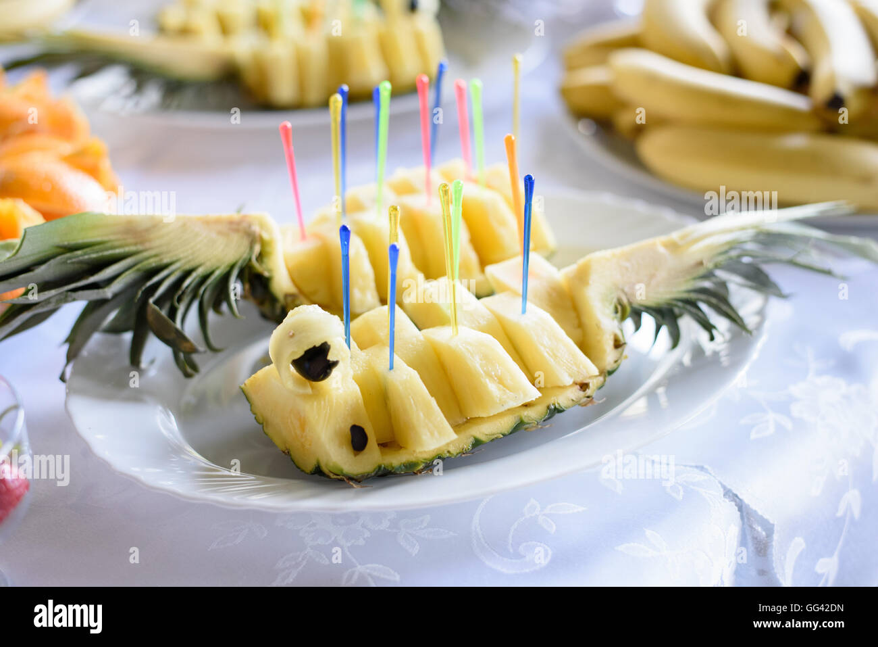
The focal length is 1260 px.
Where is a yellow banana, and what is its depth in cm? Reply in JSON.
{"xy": [704, 95], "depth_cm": 74.8}
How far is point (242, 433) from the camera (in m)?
0.568
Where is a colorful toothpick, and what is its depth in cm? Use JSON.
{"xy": [450, 251], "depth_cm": 53.8}
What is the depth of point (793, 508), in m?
0.526
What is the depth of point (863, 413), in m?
0.571
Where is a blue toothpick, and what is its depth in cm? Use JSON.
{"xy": [527, 243], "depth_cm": 55.3}
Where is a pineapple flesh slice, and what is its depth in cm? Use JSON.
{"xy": [316, 424], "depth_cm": 51.3}
